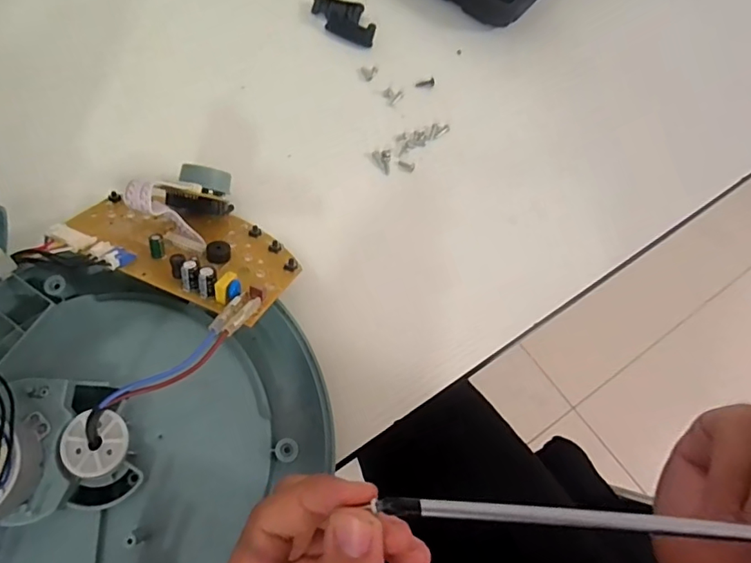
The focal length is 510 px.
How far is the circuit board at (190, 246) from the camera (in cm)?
29.8
